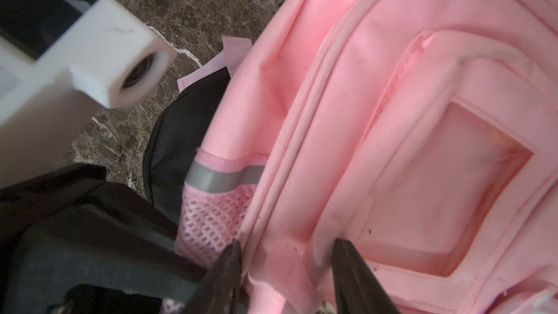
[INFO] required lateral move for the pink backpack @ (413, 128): right
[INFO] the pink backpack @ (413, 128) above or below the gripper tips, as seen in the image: above
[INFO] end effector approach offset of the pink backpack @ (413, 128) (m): 0.011
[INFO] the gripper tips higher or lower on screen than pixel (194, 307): higher
